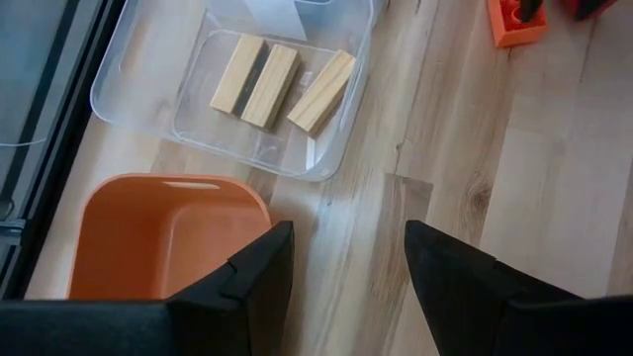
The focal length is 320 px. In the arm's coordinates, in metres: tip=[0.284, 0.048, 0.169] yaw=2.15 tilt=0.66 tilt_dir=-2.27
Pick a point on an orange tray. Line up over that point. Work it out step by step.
Orange tray: pixel (162, 232)
Where the gripper would land: (375, 257)
Error right in the image ≈ -0.191 m
Error up in the image ≈ 0.022 m
Image right, in the arm's axes = (cos(yaw), sin(yaw)) = (cos(2.15), sin(2.15)) = (-0.547, 0.837)
Image up, in the arm's axes = (-sin(yaw), cos(yaw)) = (-0.837, -0.547)
Move = error right × image right + error up × image up = -0.191 × (-0.547, 0.837) + 0.022 × (-0.837, -0.547) = (0.086, -0.172) m
Target = tip + move = (0.284, 0.048) + (0.086, -0.172) = (0.370, -0.124) m
Length of the move = √(0.086² + (-0.172)²) = 0.192 m
Lined up before moving (within 0.02 m)? 0.192 ≥ 0.02, so no
